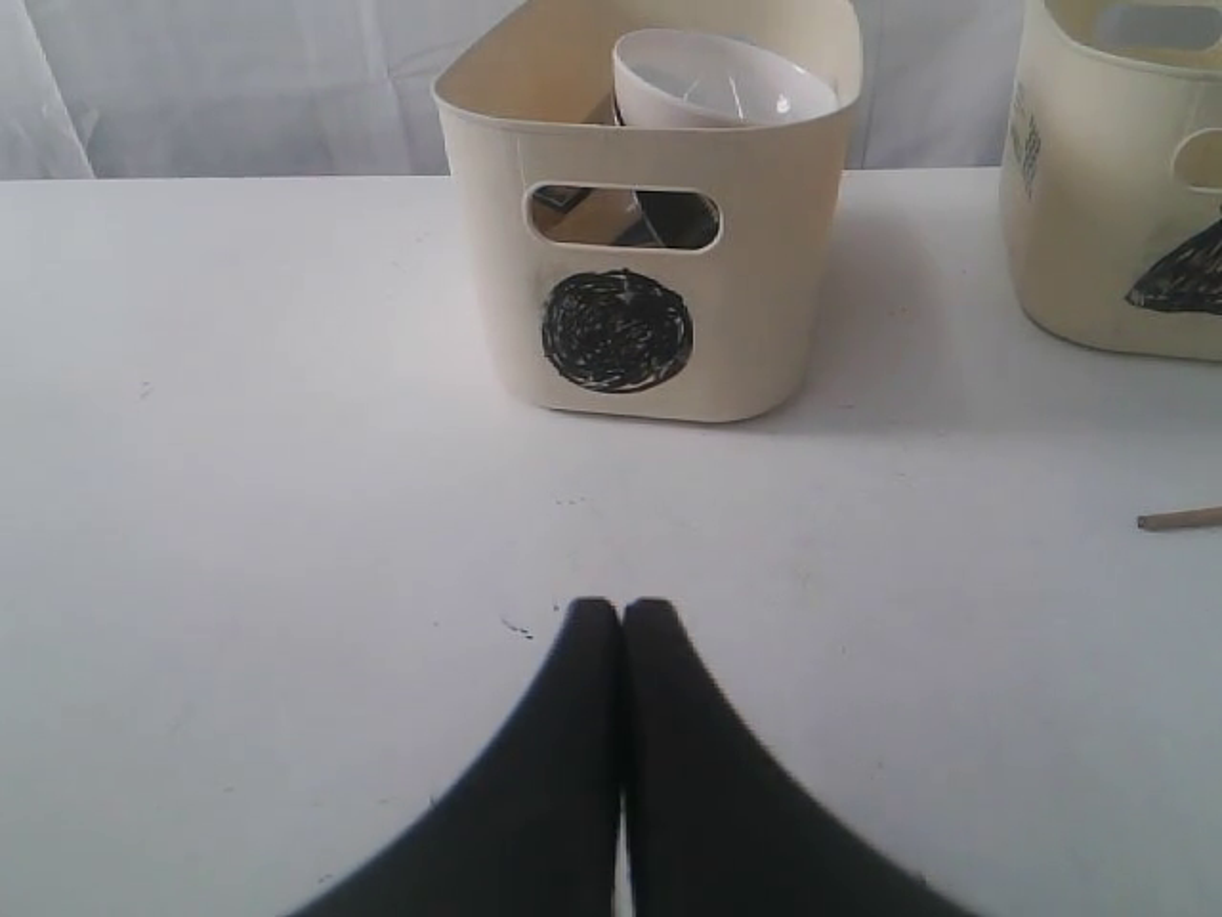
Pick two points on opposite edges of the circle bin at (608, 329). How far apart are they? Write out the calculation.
Actual size ≈ 15.3 cm
Edge pixels: (464, 211), (833, 211)
Size in pixels = 833 − 464 = 369 px
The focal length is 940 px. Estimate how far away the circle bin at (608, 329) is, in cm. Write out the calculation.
Depth = focal length × actual size ÷ size in pixels = 940 × 15.3 ÷ 369 = 39.0 cm
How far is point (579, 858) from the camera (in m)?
0.07
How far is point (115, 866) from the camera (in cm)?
26.6
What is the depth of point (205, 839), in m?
0.27
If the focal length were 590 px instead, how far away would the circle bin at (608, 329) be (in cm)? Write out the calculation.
Depth = focal length × actual size ÷ size in pixels = 590 × 15.3 ÷ 369 = 24.5 cm
